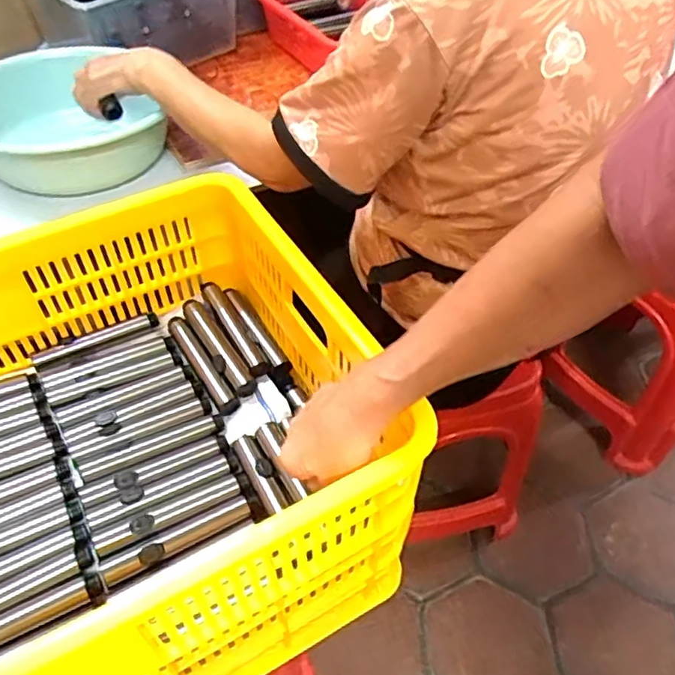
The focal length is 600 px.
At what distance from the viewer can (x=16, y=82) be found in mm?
847

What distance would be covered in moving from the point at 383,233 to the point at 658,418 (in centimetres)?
82.6

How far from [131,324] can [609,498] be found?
1.007 metres

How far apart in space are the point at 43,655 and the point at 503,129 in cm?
51.5

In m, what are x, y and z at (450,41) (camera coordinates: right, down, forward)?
(0.089, -0.233, 0.480)

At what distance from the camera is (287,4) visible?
41.21 inches

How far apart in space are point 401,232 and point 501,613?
76.9 centimetres

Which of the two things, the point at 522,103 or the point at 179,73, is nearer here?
the point at 522,103

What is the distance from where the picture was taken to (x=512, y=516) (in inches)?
46.45

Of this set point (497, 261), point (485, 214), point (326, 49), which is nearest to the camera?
point (497, 261)

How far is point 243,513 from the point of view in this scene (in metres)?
0.568

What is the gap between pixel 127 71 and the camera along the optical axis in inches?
28.02

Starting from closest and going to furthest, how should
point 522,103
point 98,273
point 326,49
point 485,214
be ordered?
point 522,103, point 485,214, point 98,273, point 326,49

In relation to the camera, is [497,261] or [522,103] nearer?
[497,261]

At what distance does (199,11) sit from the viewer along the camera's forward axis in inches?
36.75

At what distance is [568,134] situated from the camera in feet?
1.738

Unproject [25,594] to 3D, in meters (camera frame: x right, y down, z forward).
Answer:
(-0.268, 0.221, 0.504)

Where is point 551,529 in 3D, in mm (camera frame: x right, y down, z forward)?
(430, 388, 1234)

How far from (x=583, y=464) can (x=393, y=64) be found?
1.030 metres

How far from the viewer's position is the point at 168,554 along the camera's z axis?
53.1 centimetres

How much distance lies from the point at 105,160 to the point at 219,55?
1.333ft

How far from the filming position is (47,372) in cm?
67.6
